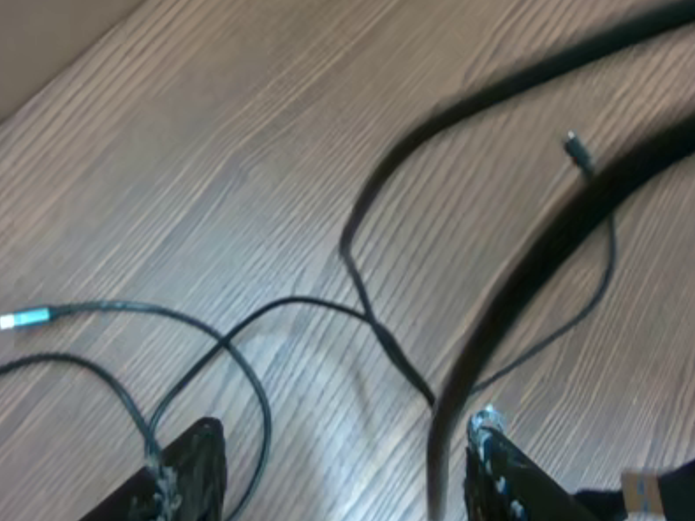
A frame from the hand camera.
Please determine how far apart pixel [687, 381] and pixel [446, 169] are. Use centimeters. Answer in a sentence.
That's roughly 25.2cm.
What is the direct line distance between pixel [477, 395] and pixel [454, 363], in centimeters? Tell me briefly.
About 2.8cm apart.
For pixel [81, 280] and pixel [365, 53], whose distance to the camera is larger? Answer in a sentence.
That's pixel [365, 53].
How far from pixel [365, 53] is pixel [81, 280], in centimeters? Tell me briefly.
Approximately 29.9cm.
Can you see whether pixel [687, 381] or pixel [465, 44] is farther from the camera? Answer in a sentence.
Pixel [465, 44] is deeper.
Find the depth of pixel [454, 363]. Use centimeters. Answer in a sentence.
Pixel [454, 363] sits about 42.7cm away.
